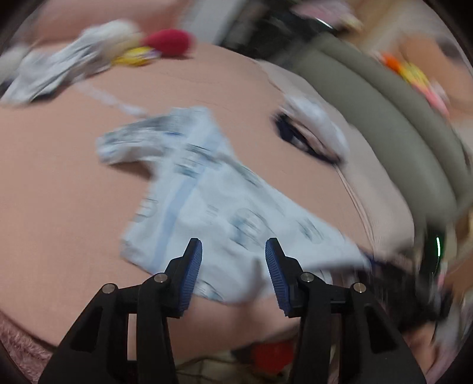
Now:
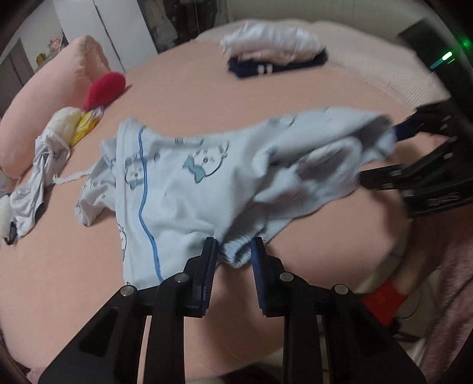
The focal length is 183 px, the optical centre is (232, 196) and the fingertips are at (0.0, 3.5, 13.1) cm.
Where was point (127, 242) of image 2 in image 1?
[154, 216]
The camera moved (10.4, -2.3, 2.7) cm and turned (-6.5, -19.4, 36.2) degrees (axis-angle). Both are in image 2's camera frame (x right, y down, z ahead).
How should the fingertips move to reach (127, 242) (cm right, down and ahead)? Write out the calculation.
Match in image 1: (154, 216)
Lens distortion: too large to triangulate
Depth by eye ≈ 14.2 cm
Right of the camera ≈ -9.5 cm
Down from the camera ≈ 4.2 cm
From the fingertips = (right, down, depth) - fingertips = (-9.5, 4.2, 14.2) - (0.0, 3.5, 13.1) = (-9.5, 0.7, 1.1) cm
If I closed now, would that point be between the fingertips? no
